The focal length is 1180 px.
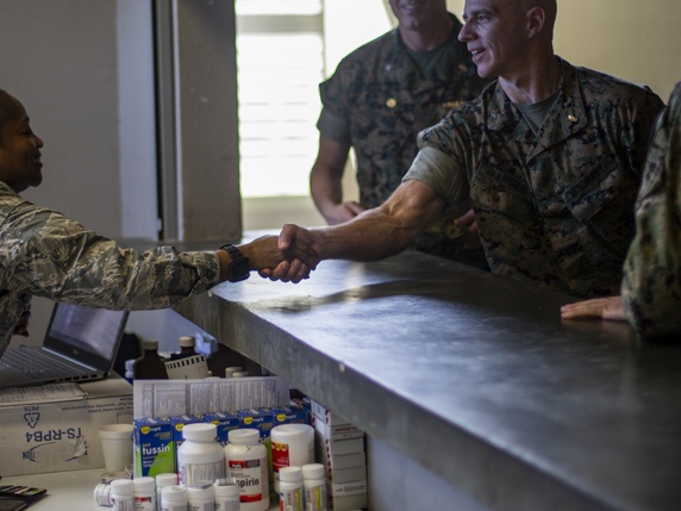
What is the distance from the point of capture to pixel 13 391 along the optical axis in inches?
109

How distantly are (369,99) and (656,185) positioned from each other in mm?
2292

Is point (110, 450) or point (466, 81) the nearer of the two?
point (110, 450)

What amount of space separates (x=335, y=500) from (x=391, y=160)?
6.50 feet

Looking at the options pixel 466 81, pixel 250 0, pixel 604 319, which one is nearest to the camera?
pixel 604 319

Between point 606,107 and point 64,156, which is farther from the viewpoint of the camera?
point 64,156

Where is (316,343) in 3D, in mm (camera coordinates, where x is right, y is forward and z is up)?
(-43, 2066, -154)

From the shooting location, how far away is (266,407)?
2.46 meters

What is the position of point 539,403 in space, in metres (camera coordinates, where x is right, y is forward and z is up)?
(0.26, 1.58, -0.20)

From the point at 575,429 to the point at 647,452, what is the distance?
4.7 inches

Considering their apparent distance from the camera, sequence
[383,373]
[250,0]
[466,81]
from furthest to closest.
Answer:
1. [250,0]
2. [466,81]
3. [383,373]

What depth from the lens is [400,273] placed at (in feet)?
9.88

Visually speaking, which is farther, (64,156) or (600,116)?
(64,156)

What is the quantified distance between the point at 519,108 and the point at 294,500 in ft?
4.31

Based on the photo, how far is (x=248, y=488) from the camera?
2.22 m

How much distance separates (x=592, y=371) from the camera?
1.75 metres

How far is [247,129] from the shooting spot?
6.78m

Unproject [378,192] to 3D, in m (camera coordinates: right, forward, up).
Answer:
(0.13, 4.10, 0.22)

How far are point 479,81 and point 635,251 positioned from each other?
2.24 metres

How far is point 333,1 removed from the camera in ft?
22.0

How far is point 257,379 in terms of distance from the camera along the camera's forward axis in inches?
97.6

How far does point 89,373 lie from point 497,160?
116cm

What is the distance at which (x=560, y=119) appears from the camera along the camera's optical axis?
117 inches
